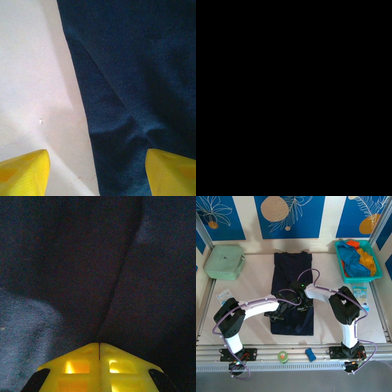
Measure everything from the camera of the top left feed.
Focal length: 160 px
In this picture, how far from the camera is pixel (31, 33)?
around 13.2cm
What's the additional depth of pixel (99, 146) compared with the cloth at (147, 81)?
around 2.6cm
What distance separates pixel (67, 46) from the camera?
around 12.5cm
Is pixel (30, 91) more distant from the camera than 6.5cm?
yes
